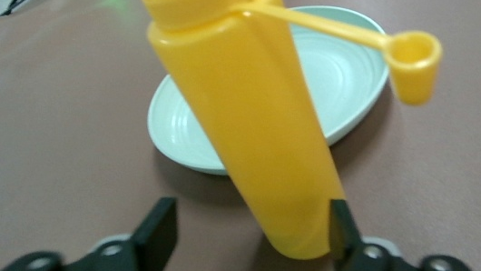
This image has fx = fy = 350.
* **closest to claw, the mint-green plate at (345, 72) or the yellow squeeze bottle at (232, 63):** The yellow squeeze bottle
